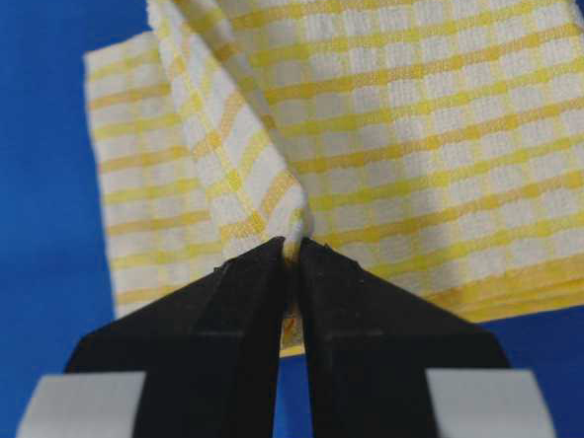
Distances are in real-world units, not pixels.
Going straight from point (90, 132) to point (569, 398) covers 20.5 cm.
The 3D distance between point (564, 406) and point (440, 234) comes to 6.8 cm.
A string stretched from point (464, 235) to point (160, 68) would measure 13.4 cm.
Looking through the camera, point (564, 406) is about 20.3 cm away.
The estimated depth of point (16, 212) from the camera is 26.1 cm.
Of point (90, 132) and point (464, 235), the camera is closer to point (464, 235).
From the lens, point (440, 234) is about 22.0 cm away.
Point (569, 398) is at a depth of 20.3 cm.
